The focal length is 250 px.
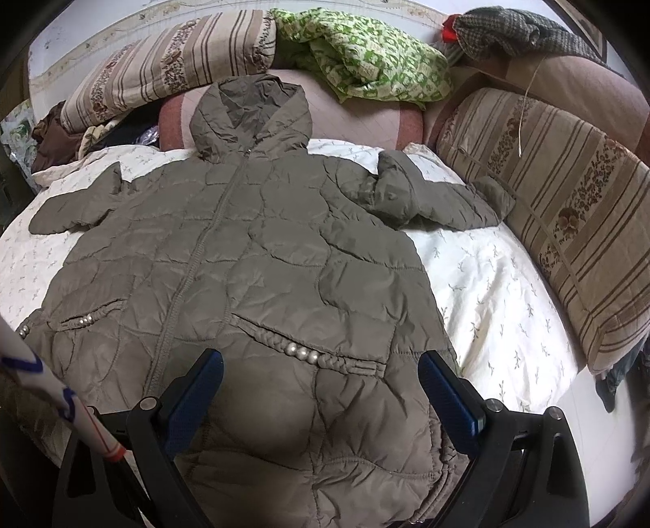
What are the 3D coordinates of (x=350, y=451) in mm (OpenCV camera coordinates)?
(22, 129, 154)

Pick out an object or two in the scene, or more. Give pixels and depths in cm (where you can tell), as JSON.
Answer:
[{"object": "hood", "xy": [252, 118], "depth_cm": 49.1}, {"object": "white pole", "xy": [61, 390]}, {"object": "coat", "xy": [244, 252], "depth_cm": 27.3}, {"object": "green patterned cloth", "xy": [366, 57]}, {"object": "white sheet", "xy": [488, 284], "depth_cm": 31.3}, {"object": "pink blanket", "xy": [358, 122], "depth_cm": 59.2}]

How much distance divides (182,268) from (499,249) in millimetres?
512

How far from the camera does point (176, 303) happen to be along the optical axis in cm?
21.7

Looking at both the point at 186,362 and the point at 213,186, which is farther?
the point at 213,186

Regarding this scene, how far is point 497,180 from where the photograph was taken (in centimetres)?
45.5

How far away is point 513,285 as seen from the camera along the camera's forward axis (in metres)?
0.32

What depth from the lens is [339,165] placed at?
0.45 metres

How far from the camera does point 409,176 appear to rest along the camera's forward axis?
339mm

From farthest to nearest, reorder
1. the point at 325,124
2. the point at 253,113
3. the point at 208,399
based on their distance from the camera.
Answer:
the point at 325,124 → the point at 253,113 → the point at 208,399

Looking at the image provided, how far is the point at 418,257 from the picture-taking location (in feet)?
0.88

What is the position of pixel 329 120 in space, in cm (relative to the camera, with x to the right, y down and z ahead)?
(2.2, -43.4, 57.7)

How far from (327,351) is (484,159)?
0.63m

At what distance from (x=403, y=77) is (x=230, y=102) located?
44.2 cm

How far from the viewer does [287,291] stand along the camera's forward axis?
23.5 centimetres

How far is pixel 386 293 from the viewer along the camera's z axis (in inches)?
9.23

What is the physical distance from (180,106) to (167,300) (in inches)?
24.76

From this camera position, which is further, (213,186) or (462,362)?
(213,186)
